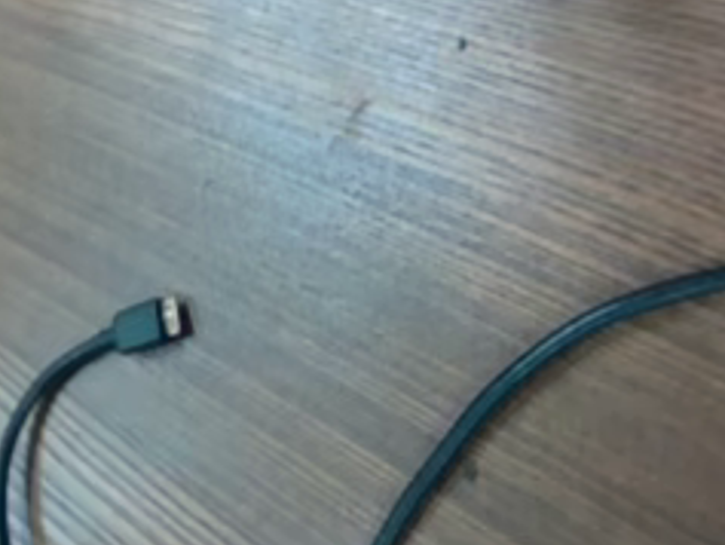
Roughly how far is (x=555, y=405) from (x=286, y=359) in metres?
0.081

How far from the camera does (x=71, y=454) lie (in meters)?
0.345

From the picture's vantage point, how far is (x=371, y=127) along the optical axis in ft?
0.982

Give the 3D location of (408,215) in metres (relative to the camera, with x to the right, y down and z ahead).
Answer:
(0.011, -0.016, 0.293)

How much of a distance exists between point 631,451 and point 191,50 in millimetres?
183

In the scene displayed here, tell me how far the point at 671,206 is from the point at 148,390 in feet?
0.555

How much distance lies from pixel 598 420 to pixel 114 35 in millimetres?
206

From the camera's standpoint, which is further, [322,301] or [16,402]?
[16,402]

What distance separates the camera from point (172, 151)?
33.2 centimetres

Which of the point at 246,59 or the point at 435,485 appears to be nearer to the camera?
the point at 435,485

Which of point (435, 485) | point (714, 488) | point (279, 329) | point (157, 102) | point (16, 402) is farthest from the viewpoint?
point (16, 402)

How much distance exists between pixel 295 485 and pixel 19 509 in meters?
0.121

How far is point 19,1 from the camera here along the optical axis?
0.371 meters

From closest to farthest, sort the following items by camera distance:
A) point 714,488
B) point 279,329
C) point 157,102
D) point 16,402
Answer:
point 714,488 → point 279,329 → point 157,102 → point 16,402

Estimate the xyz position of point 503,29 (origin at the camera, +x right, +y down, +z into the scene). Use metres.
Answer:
(0.036, -0.065, 0.284)

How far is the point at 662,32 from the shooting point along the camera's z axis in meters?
0.267

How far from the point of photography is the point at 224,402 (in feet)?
1.039

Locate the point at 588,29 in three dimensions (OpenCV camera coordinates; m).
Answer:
(0.056, -0.062, 0.275)

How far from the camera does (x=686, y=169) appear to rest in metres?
0.262

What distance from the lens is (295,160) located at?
31.0 centimetres

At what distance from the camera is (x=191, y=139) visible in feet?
1.078

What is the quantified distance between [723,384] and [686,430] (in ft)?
0.045

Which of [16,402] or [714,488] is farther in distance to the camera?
[16,402]
